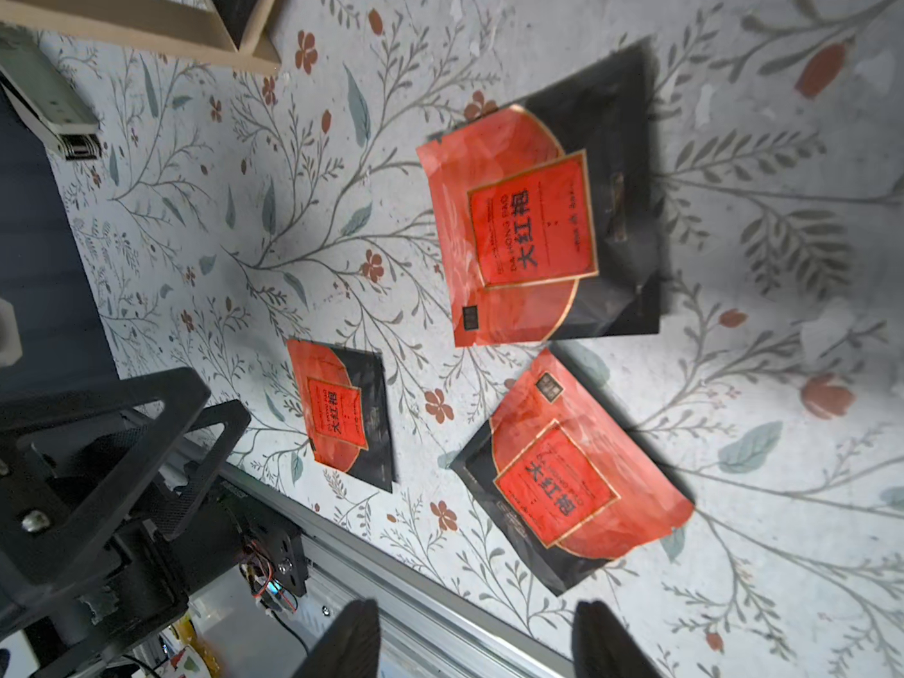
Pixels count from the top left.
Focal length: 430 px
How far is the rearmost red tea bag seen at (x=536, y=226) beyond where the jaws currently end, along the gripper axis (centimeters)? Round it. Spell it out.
ten centimetres
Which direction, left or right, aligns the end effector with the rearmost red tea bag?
right
